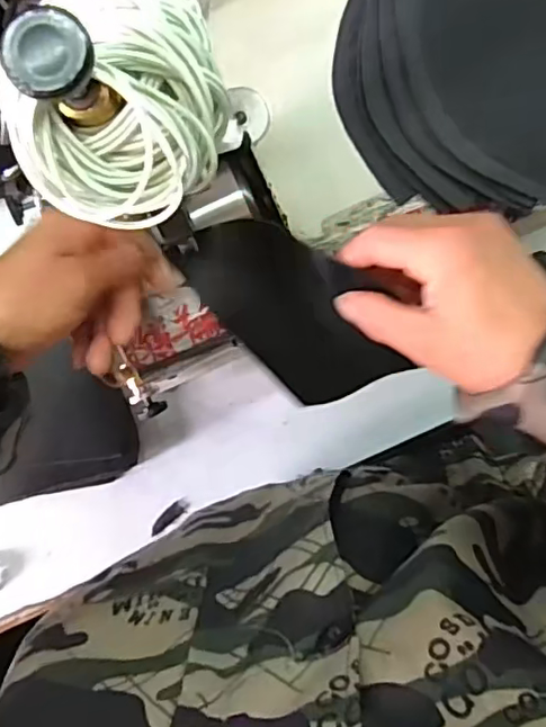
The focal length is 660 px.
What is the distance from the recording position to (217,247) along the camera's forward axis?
38.3cm

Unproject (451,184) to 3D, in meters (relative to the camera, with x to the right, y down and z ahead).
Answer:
(0.100, -0.103, 0.368)

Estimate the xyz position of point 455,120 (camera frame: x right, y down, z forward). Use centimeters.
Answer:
(10.0, -13.5, 35.6)

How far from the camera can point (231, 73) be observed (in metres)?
0.374

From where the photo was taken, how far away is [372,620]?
307 millimetres

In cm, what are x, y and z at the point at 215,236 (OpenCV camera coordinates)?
(-3.4, -7.6, 38.2)

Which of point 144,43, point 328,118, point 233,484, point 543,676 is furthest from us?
point 233,484

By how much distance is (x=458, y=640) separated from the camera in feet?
0.923

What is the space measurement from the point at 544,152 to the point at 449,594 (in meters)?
0.235

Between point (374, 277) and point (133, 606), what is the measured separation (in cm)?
22.1

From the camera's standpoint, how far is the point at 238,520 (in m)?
0.440

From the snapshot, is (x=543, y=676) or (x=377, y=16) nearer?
(x=543, y=676)

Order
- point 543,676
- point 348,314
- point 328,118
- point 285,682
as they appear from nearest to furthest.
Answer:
1. point 543,676
2. point 285,682
3. point 348,314
4. point 328,118

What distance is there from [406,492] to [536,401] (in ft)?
0.558

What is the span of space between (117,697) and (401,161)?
0.309 m

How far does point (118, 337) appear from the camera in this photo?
0.352m

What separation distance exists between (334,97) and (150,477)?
335 mm

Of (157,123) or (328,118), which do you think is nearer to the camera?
(157,123)

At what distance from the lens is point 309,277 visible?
1.174ft

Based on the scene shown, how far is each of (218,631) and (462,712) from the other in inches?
4.83

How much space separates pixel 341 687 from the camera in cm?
27.2

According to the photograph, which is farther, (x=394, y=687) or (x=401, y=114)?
(x=401, y=114)

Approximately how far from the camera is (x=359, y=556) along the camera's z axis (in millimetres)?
378
